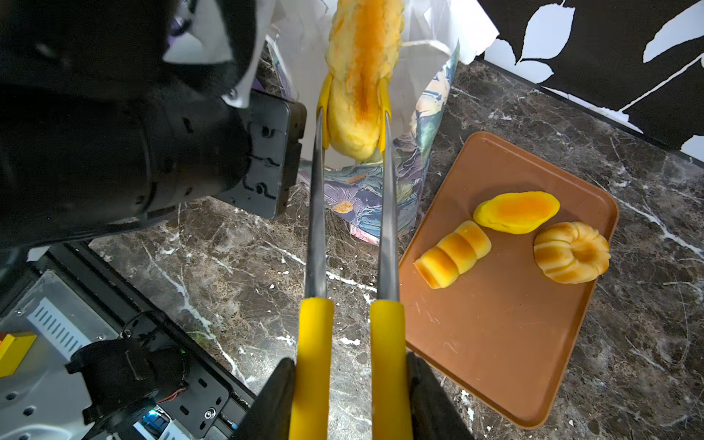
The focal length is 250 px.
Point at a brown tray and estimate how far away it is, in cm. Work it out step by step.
Pixel: (495, 329)
Opposite edges: (453, 379), (560, 169)
Size in the image = √((560 - 453)² + (379 - 169)²) = 236 px
Real size ≈ 38.0 cm
Distance = focal length · real size / size in the image = 250 · 38.0 / 236 = 40.3 cm
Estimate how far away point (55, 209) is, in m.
0.07
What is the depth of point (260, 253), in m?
0.42
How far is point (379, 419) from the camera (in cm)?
7.1
